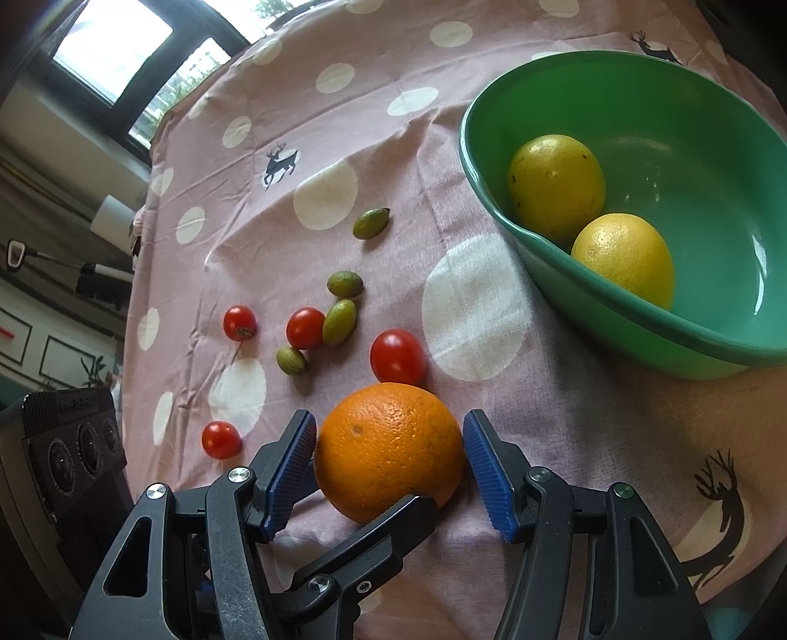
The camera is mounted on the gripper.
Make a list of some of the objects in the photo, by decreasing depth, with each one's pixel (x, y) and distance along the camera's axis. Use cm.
1. red cherry tomato: [239, 323], 23.3 cm
2. red cherry tomato: [221, 440], 19.2 cm
3. red cherry tomato: [304, 329], 19.1 cm
4. red cherry tomato: [396, 355], 14.6 cm
5. yellow lemon: [556, 184], 11.3 cm
6. yellow lemon: [624, 249], 8.4 cm

